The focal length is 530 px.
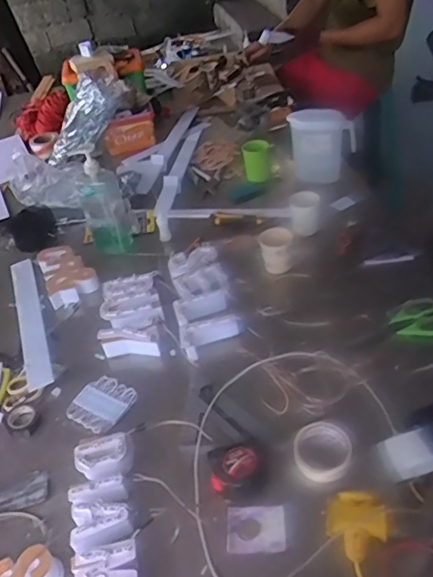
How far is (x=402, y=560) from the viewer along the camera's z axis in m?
0.714

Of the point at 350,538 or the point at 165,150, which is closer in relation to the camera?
the point at 350,538

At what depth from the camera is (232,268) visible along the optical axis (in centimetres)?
122.4

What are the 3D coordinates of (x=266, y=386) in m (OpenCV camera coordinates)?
(0.089, 0.172, 0.952)

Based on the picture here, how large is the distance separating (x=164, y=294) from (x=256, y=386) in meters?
0.306

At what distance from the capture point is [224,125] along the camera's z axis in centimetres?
184.8

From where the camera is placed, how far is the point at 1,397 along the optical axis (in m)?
1.039

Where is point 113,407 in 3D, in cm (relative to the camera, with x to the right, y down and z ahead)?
(-18.4, 21.3, 97.4)

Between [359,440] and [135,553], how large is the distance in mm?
375

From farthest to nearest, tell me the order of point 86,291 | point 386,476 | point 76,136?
point 76,136 → point 86,291 → point 386,476

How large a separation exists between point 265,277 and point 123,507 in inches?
23.46

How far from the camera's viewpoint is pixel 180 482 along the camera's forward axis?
877 mm

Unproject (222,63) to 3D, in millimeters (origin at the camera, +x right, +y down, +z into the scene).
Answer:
(26, -1052, 2414)

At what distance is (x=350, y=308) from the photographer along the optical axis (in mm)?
1152

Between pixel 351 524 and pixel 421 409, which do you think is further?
pixel 421 409

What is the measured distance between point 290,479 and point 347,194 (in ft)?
2.880

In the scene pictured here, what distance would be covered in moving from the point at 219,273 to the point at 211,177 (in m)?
0.512

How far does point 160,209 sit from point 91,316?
372 millimetres

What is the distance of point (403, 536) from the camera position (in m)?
0.723

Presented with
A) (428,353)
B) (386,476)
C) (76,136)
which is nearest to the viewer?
(386,476)

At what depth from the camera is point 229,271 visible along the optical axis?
1.167 m

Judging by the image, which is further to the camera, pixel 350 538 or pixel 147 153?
pixel 147 153

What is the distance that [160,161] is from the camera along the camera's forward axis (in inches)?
63.98
